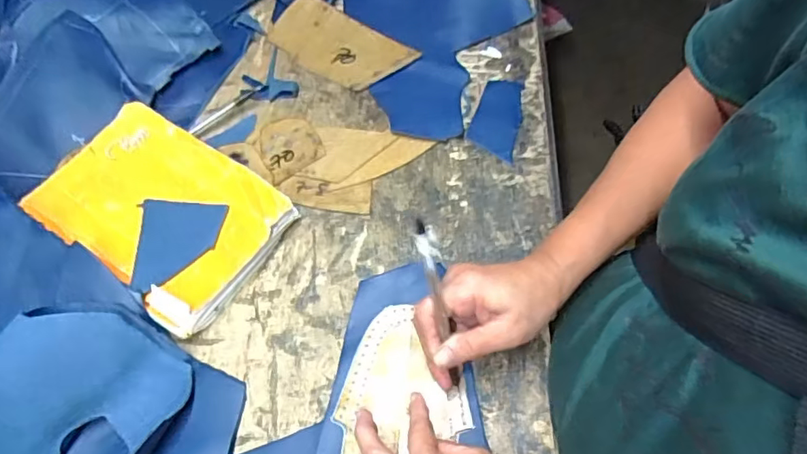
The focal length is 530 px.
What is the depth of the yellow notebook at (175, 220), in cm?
45.6
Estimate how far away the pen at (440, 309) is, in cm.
36.0
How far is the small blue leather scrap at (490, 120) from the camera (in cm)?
51.4
